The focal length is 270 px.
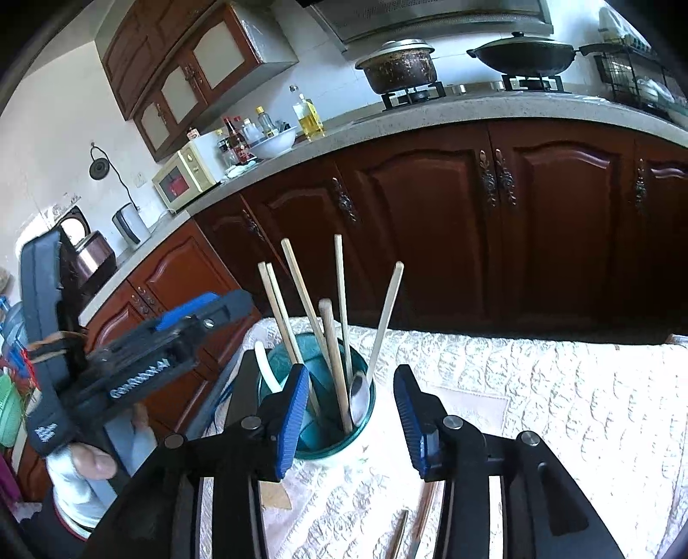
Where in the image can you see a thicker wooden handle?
[333,353]

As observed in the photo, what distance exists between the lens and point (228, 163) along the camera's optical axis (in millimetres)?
1043

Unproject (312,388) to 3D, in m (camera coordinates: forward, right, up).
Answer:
(0.271, -0.037, -0.088)

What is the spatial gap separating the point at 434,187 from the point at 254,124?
92.5 centimetres

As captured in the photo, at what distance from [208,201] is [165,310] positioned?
0.494 meters

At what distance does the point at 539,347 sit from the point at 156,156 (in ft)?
6.385

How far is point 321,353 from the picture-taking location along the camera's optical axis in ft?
0.856

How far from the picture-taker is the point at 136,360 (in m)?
0.096

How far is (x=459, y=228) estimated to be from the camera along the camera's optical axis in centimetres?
63.7

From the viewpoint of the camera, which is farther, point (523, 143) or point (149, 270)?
point (149, 270)

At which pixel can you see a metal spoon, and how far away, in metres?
(359,396), 0.198 metres

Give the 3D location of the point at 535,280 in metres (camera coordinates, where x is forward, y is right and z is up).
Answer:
(0.633, 0.553, 0.074)

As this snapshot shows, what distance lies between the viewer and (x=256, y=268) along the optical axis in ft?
3.681

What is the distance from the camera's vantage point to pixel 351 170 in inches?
24.98

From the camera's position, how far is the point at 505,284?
69.4 centimetres

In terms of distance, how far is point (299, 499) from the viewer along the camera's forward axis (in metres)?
0.263

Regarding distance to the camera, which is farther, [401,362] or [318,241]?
[318,241]

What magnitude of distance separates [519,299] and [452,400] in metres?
0.617

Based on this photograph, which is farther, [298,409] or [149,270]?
[149,270]
